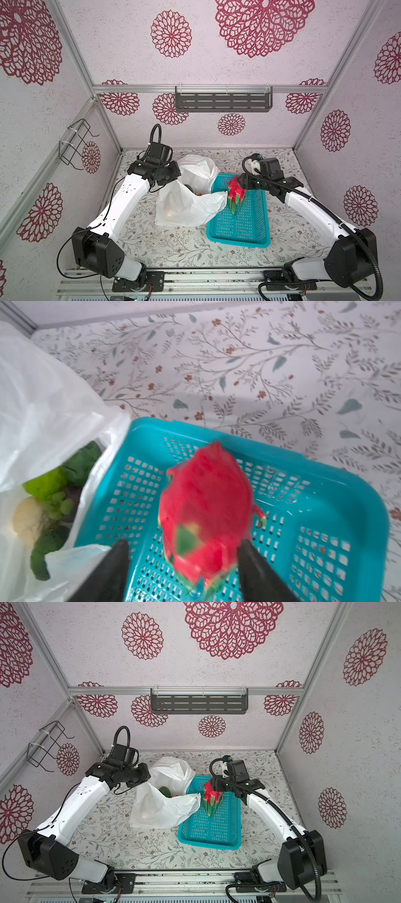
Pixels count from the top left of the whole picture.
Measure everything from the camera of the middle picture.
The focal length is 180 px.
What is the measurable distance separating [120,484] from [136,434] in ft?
0.21

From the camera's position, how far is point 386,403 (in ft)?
0.87

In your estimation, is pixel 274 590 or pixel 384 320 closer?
pixel 274 590

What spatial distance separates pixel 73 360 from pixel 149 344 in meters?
0.23

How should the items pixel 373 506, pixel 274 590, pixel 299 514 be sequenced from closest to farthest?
pixel 274 590, pixel 373 506, pixel 299 514

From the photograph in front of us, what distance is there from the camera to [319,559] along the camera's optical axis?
0.667 ft

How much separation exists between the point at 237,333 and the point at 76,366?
404 millimetres

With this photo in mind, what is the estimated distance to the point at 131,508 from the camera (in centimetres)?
25.1

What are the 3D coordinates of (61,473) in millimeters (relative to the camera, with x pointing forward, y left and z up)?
(300, 246, -35)

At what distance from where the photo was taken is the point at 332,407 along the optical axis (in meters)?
0.28

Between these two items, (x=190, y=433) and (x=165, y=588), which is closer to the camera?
(x=190, y=433)

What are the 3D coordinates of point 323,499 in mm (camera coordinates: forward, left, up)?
(192, -119, -43)

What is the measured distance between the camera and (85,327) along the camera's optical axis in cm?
47.2

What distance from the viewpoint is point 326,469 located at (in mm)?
168

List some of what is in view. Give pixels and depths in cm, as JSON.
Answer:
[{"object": "teal perforated plastic basket", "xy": [277, 456], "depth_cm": 17.8}]

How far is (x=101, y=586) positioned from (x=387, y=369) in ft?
1.29

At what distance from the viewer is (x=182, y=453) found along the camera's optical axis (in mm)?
245

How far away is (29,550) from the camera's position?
0.29m
